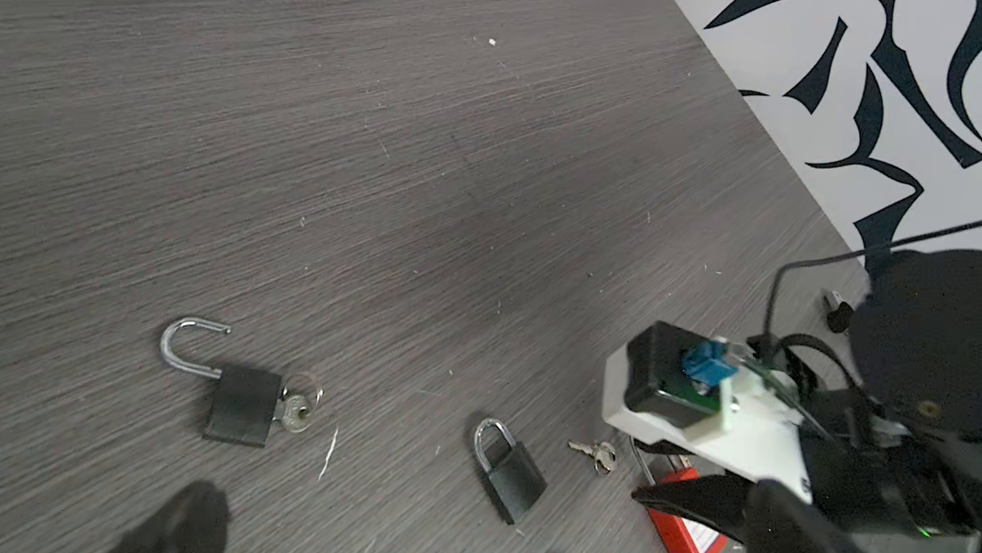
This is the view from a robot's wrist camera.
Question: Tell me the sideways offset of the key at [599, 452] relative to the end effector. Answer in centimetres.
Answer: right 8.4

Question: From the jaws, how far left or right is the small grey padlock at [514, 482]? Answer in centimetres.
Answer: right 2.4

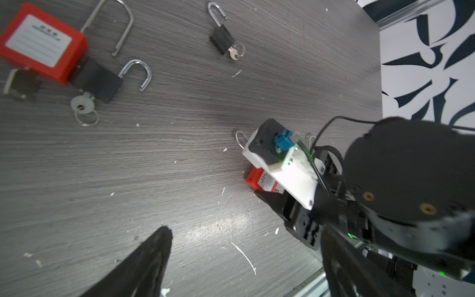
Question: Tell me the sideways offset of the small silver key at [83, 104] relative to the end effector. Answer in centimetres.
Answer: left 15.4

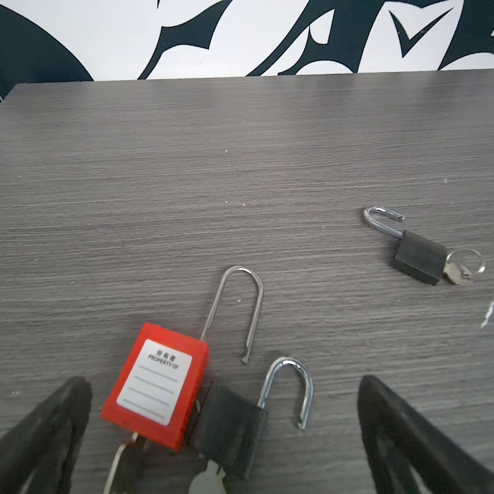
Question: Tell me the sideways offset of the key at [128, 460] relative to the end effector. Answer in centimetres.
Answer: left 4.0

